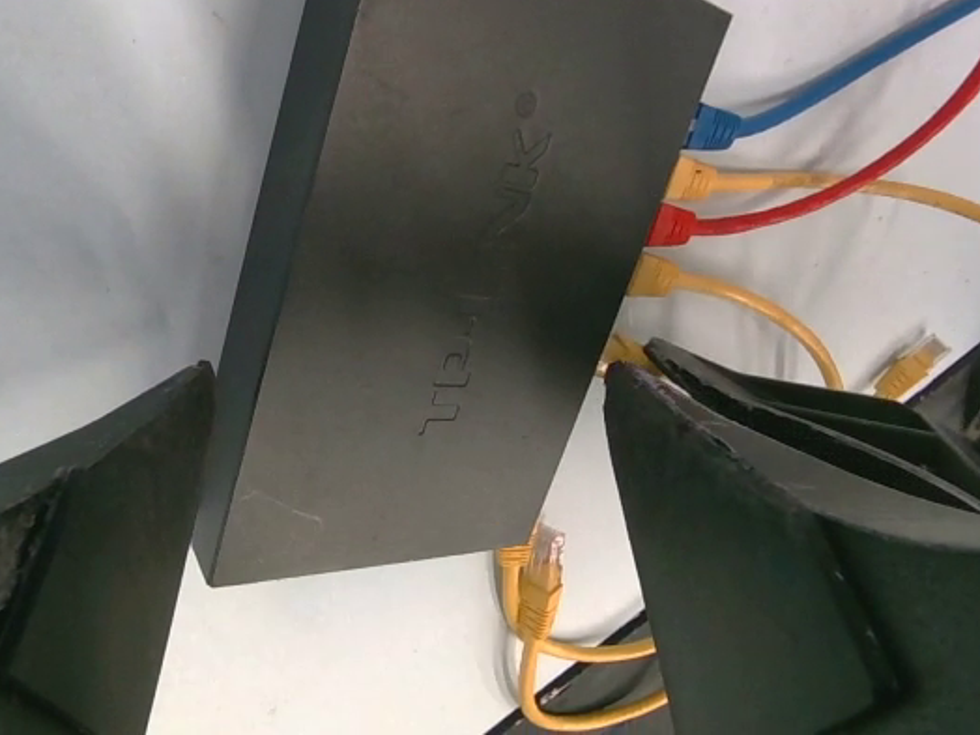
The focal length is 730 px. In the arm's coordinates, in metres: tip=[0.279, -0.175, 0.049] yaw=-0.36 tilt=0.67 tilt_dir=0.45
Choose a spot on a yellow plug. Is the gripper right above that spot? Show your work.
Yellow plug: pixel (915, 365)
Going straight down, the gripper lands at: (370, 344)
Offset right in the image ≈ 0.301 m
Offset up in the image ≈ -0.099 m
Image right, in the arm's axes = (cos(yaw), sin(yaw)) = (cos(-0.36), sin(-0.36)) = (0.936, -0.352)
Image up, in the arm's axes = (-sin(yaw), cos(yaw)) = (0.352, 0.936)
Move = offset right · image right + offset up · image up = 0.301 · (0.936, -0.352) + (-0.099) · (0.352, 0.936) = (0.247, -0.199) m
Target = tip + move = (0.279, -0.175) + (0.247, -0.199) = (0.526, -0.374) m
Length of the move = √(0.247² + (-0.199)²) = 0.317 m
Lined up (within 0.02 m)? 0.317 ≥ 0.02, so no
